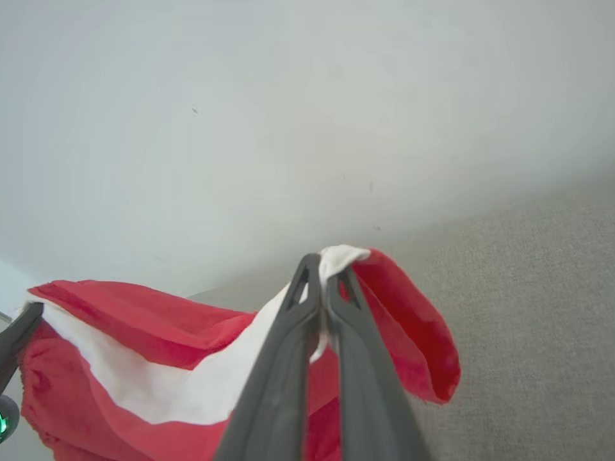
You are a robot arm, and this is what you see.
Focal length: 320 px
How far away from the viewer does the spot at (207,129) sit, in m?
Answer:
Somewhere near 0.536 meters.
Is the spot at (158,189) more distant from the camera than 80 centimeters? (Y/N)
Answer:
N
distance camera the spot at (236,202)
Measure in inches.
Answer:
Approximately 24.4 inches.
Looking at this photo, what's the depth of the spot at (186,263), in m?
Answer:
About 0.779 meters from the camera.
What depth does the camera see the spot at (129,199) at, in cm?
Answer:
68.3 centimeters.
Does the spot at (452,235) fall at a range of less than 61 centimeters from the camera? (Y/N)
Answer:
Y
